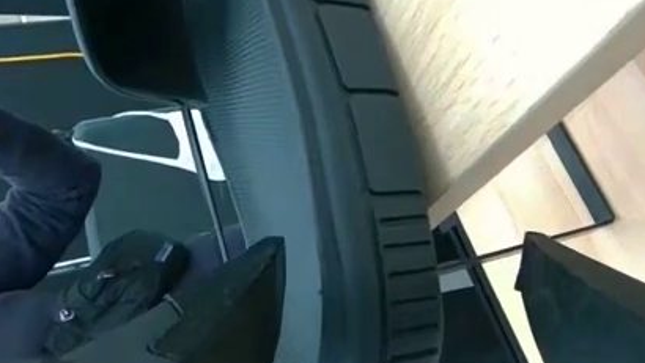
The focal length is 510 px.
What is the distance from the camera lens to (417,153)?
11.7cm

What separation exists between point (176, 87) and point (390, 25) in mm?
130

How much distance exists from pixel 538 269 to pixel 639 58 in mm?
159

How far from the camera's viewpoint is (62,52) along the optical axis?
2200mm

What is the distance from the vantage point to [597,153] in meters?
0.231

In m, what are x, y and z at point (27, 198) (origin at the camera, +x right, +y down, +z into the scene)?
(-0.406, 0.023, 0.723)

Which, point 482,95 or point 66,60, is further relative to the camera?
point 66,60

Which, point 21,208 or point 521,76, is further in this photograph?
point 21,208

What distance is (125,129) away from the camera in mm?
1392

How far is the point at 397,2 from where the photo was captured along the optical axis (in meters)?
0.116

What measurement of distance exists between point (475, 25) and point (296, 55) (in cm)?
4.0

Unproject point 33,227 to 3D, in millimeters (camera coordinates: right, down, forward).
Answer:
(-399, 63, 728)

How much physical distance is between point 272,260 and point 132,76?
0.485ft

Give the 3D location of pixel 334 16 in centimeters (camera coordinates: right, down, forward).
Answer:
(0.3, -3.9, 11.8)

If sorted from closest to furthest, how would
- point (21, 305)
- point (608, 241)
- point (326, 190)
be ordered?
1. point (326, 190)
2. point (608, 241)
3. point (21, 305)

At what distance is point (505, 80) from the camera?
0.089m

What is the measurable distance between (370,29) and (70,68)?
7.678 ft

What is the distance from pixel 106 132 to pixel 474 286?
4.148ft

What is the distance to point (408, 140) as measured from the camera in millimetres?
113

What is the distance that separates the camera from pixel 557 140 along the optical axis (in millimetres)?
251

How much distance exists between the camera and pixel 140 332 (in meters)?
0.067

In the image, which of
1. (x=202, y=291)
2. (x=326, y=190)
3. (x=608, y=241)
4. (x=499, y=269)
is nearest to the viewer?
(x=202, y=291)

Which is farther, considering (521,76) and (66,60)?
(66,60)
